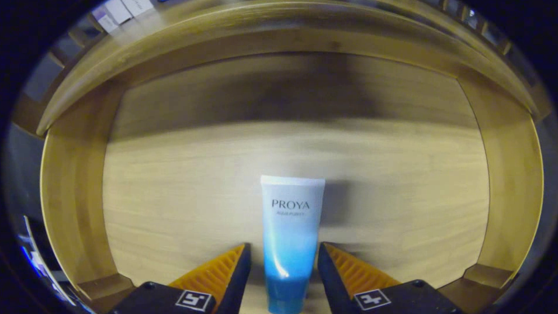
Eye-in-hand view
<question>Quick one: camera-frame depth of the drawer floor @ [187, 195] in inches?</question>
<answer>5.5 inches</answer>
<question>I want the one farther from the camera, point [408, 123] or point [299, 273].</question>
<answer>point [408, 123]</answer>
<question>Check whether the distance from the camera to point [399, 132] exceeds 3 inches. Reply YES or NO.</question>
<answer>YES</answer>
